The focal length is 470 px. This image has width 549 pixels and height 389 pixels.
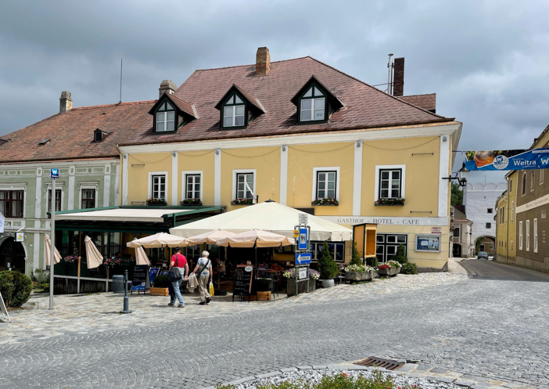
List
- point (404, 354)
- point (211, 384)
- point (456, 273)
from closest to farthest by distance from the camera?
point (211, 384) < point (404, 354) < point (456, 273)

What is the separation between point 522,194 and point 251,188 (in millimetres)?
23513

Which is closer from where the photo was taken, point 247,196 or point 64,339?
point 64,339

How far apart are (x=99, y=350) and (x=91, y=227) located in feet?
47.9

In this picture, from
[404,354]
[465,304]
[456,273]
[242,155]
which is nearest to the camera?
[404,354]

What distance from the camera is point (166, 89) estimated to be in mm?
31047

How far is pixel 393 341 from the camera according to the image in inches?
338

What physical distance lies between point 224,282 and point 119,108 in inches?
730

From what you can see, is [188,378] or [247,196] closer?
[188,378]

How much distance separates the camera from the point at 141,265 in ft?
56.9

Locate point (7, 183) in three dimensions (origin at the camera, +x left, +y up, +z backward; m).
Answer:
(16.90, 0.72, -30.05)

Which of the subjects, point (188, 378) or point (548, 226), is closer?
point (188, 378)

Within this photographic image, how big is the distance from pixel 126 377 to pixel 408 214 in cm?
1591

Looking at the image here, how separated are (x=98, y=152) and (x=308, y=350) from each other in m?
23.3

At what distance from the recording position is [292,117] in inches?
936

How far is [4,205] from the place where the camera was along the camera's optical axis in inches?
1192

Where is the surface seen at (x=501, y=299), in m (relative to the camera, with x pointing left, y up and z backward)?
(-6.41, -2.96, -13.42)

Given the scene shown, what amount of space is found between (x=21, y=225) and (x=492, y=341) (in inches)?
1130

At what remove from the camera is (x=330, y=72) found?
25906 millimetres

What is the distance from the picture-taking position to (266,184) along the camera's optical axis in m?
23.4

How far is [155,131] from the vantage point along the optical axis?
26.5 m

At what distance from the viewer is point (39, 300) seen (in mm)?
16641

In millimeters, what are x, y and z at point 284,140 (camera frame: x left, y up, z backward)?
(-467, 2602, -22828)
